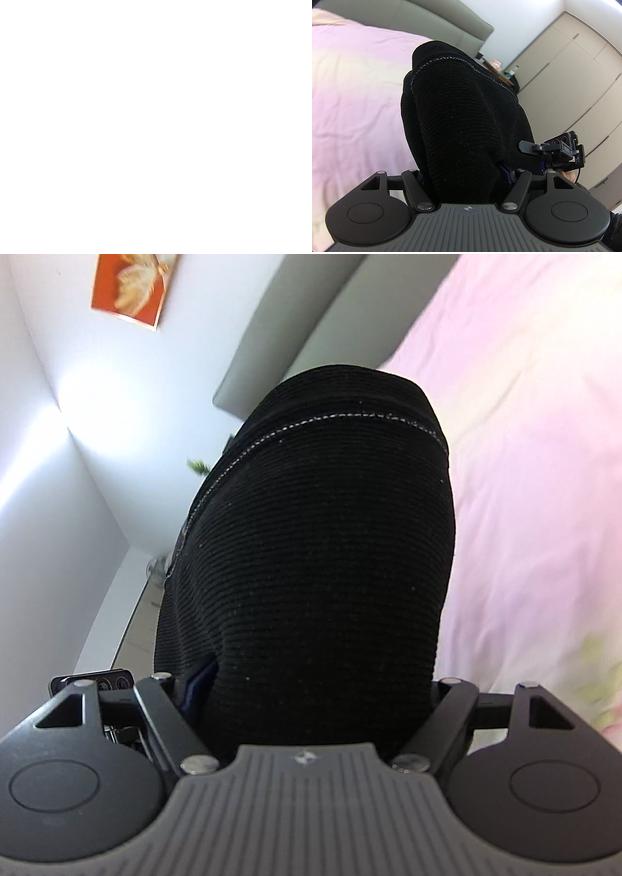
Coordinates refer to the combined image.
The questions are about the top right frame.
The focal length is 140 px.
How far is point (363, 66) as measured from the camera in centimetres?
32.1

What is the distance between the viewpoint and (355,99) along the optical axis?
10.07 inches

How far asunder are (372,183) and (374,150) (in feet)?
0.659

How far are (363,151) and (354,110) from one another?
0.100 m

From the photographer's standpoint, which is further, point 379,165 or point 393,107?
point 393,107

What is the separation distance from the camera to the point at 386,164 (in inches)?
9.47

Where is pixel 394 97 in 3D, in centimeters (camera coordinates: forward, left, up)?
(35.3, 20.1, 8.2)

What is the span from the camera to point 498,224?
0.046 meters

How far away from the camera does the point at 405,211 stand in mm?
52

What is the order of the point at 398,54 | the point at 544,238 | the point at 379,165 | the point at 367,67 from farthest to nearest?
the point at 398,54
the point at 367,67
the point at 379,165
the point at 544,238

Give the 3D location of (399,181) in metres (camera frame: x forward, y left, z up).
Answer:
(0.088, 0.048, -0.037)

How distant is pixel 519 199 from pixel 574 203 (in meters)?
0.030

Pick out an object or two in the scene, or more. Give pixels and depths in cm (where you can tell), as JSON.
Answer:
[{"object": "black ribbed pants", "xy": [467, 120]}, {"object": "grey headboard", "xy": [408, 17]}, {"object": "pink bed sheet", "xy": [356, 96], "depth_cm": 26.1}]

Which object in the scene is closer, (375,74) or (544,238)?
(544,238)

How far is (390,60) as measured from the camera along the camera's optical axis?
1.407 feet

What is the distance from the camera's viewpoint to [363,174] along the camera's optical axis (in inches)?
7.65

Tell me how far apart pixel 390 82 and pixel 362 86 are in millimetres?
97

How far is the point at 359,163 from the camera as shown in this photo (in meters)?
0.199
